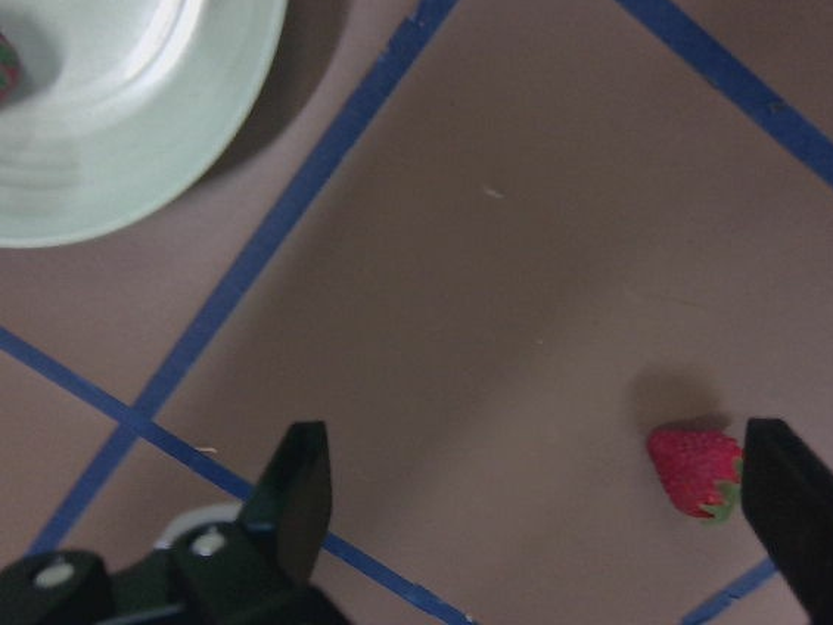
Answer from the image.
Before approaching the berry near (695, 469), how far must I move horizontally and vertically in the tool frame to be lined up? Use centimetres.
Right 5.9 centimetres / down 4.4 centimetres.

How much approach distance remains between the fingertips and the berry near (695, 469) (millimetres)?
68 millimetres.

